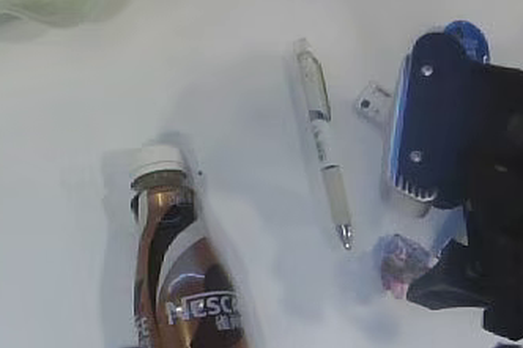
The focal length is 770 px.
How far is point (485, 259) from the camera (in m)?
0.36
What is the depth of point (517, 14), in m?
0.59
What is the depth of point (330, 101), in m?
0.53
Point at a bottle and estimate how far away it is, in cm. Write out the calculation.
Position in the image: (188, 317)
Edges: (134, 299), (231, 278)
Apparent span = √((231 - 134)² + (299 - 278)²) = 99 px
Physical span ≈ 5.4 cm
Depth = focal length × physical span / apparent span = 770 × 5.4 / 99 = 42.0 cm
